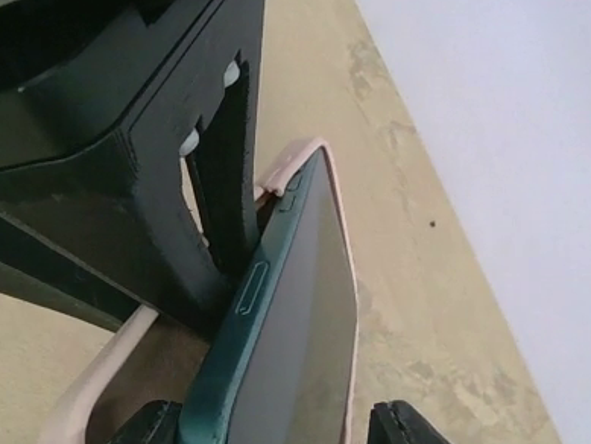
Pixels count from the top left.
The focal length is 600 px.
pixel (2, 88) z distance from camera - 2.4 inches.
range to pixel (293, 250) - 5.4 inches.
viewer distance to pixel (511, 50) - 17.9 inches.
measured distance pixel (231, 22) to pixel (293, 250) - 2.2 inches.
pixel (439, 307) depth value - 17.8 inches.
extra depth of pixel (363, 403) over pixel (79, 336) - 3.9 inches.
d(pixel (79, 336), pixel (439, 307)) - 10.9 inches.
